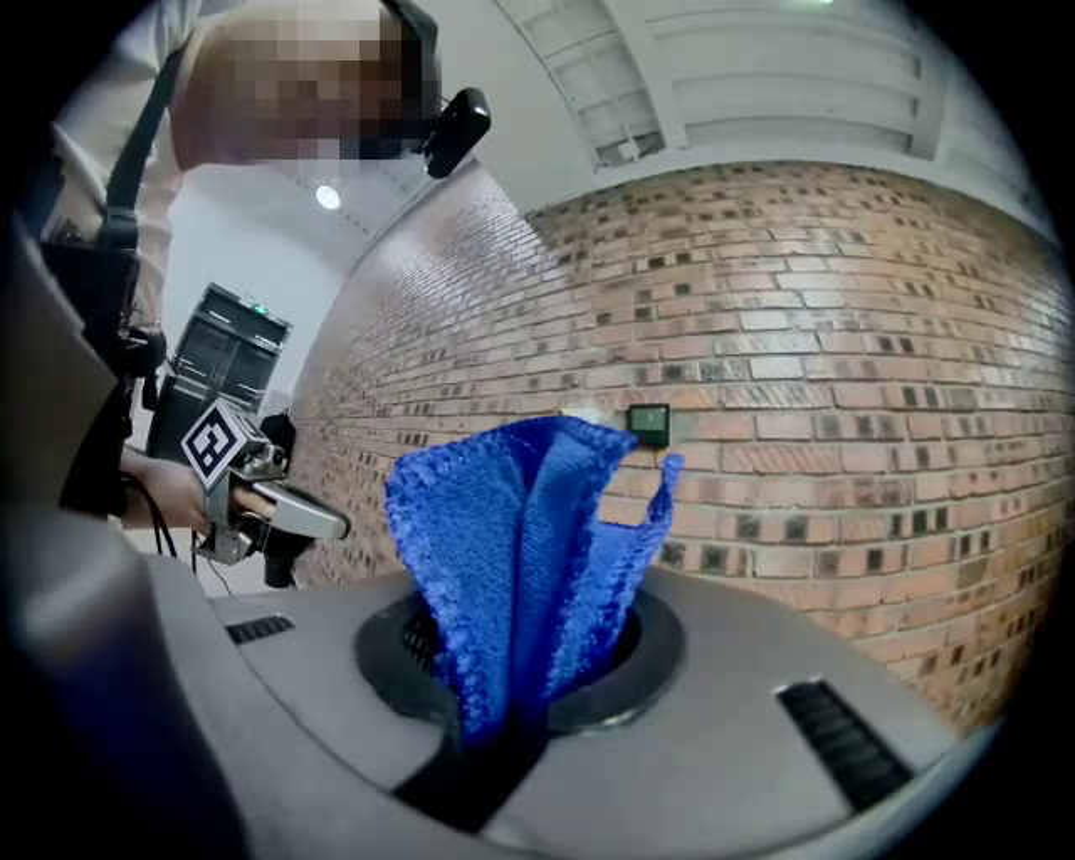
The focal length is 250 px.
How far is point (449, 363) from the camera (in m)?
1.002
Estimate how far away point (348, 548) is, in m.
1.028
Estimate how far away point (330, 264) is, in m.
3.208
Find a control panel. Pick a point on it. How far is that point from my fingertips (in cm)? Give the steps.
Where the fingertips would meet: at (524, 546), depth ≈ 10.7 cm
Control panel: at (649, 422), depth ≈ 53.2 cm
Ahead = object depth − fingertip depth = 53.2 − 10.7 = 42.5 cm
Right of the fingertips ≈ 24.6 cm
Down from the fingertips ≈ -6.3 cm
Straight-line distance = √(ahead² + right² + down²) = √(42.5² + 24.6² + (-6.3)²) = 49.5 cm
